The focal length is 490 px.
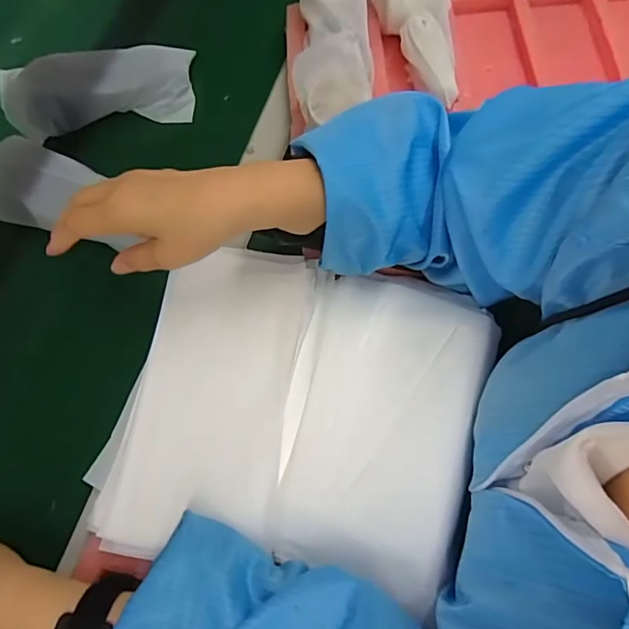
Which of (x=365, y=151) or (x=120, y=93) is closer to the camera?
(x=365, y=151)

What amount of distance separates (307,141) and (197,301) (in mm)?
160

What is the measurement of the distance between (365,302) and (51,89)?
379 millimetres

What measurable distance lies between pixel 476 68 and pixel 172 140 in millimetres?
338

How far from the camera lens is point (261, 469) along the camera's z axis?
37.2 cm

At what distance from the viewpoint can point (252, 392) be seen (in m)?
0.391

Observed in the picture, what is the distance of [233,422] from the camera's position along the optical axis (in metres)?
0.382

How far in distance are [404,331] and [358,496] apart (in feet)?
0.437

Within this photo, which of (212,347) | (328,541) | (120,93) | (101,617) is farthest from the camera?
(120,93)

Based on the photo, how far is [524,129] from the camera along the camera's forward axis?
0.293 meters

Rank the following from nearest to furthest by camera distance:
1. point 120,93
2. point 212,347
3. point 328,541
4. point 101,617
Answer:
point 101,617
point 328,541
point 212,347
point 120,93

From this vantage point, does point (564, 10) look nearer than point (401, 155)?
No

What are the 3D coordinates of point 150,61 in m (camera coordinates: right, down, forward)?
(-0.176, -0.268, 0.509)

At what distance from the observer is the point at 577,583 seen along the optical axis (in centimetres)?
22.4

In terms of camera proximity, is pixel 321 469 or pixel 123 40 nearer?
pixel 321 469

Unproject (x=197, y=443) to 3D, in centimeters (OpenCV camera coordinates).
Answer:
(-9.1, 9.9, 37.2)

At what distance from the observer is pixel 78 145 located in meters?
0.520

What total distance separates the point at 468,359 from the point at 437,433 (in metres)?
0.066

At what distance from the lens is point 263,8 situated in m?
0.585

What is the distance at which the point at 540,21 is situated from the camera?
0.556 meters

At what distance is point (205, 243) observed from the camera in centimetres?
32.3

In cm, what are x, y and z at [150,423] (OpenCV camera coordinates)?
(-12.9, 8.5, 37.8)

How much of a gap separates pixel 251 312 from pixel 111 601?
0.750 feet
